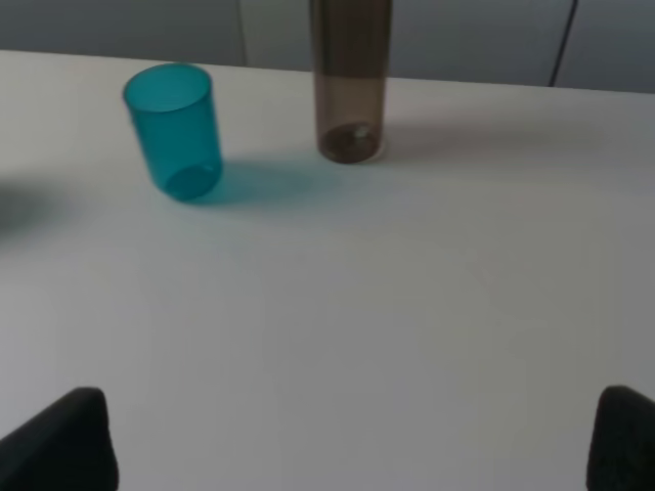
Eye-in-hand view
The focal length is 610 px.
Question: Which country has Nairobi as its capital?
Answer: Kenya

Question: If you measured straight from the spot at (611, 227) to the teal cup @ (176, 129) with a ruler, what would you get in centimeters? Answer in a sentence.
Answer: The spot at (611, 227) and the teal cup @ (176, 129) are 36.2 cm apart.

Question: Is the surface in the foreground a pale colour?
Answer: Yes, it is.

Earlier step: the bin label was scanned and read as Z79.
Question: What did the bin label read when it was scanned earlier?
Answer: Z79

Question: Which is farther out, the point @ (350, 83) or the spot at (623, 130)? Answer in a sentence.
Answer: Depth comparison of the point @ (350, 83) and the spot at (623, 130): the farther is the spot at (623, 130).

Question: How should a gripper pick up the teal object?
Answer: Grip it gently around its sides and keep it upright while lifting.

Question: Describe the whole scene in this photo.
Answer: A see-through teal cup and a taller see-through brown container stand near the back of a pale tabletop. Grey panels run along behind the table, and two dark gripper fingers show at the lower corners.

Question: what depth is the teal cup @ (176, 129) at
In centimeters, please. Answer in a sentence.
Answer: The z-distance from the camera to the teal cup @ (176, 129) is 48.8 cm.

